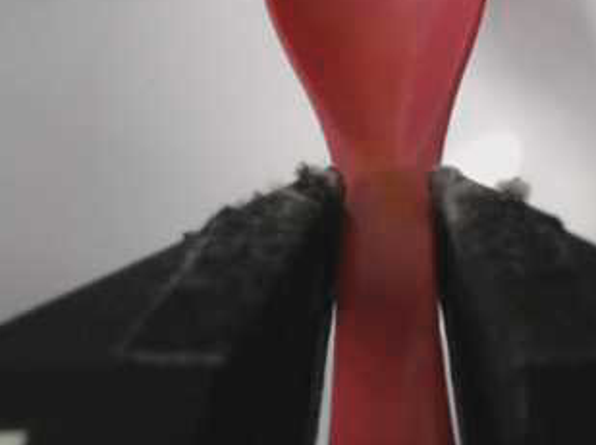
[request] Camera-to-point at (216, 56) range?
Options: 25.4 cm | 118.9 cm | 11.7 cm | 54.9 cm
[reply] 25.4 cm
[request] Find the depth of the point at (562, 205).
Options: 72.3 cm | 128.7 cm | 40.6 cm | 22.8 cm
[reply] 22.8 cm
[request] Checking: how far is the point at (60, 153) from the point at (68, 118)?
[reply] 0.7 cm.
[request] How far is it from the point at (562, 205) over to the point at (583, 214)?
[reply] 0.6 cm.
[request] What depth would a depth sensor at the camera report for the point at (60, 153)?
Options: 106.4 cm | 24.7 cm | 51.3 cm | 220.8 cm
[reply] 24.7 cm
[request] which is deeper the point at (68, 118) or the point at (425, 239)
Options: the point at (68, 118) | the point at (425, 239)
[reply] the point at (68, 118)
